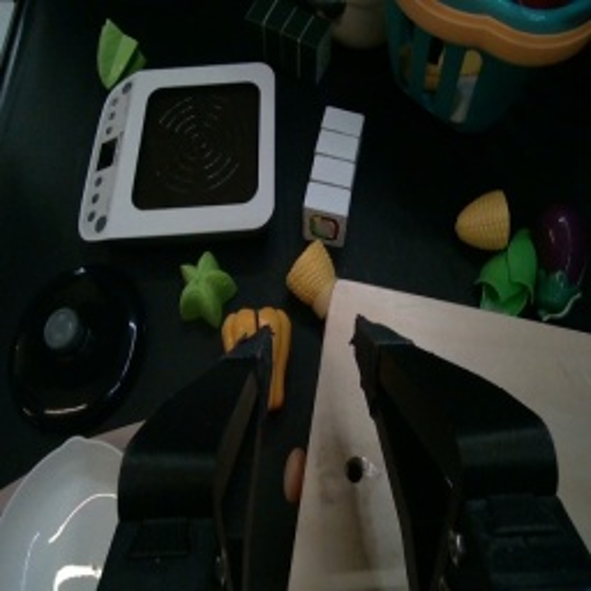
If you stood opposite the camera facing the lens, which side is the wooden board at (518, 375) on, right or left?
Left

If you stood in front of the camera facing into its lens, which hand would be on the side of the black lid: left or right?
Right

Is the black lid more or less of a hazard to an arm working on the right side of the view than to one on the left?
Less

